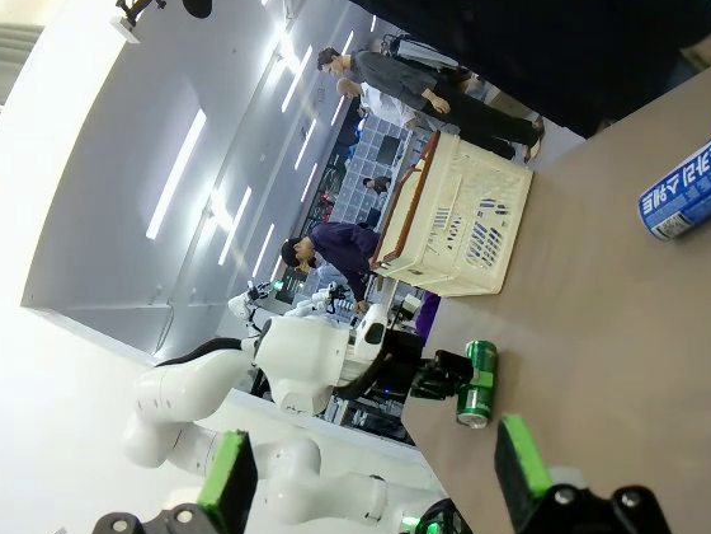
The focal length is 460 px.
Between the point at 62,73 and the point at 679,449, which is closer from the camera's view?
the point at 679,449

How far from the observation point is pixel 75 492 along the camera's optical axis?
1.206 meters

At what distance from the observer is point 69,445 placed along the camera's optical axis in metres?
1.240

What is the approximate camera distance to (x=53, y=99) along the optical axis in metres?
1.635

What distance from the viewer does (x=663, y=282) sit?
0.390 meters

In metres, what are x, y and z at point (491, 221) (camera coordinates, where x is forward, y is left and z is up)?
(0.796, -0.242, 0.081)

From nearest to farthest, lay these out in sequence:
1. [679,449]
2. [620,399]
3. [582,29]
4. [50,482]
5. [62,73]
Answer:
[679,449] → [620,399] → [582,29] → [50,482] → [62,73]

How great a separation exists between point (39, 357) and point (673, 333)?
167.4 centimetres

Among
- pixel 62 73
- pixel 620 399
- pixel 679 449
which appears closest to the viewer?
pixel 679 449

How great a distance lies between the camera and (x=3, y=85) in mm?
1936

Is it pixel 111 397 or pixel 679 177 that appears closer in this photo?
pixel 679 177

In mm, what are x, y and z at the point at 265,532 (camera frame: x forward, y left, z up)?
(1165, 250, -761)

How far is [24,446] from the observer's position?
4.028 ft

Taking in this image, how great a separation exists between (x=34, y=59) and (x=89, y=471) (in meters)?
1.836

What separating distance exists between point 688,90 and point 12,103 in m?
2.330

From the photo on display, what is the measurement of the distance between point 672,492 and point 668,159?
1.151ft

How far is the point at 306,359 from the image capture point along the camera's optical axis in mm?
572

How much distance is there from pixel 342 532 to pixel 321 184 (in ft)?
13.946

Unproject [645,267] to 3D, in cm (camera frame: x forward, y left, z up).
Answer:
(43.4, -31.5, 0.3)

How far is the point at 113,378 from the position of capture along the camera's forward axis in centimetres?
129.3

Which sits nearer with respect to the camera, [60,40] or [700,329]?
[700,329]

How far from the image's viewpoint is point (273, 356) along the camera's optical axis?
0.573 meters

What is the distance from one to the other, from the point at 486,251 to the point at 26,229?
5.580ft
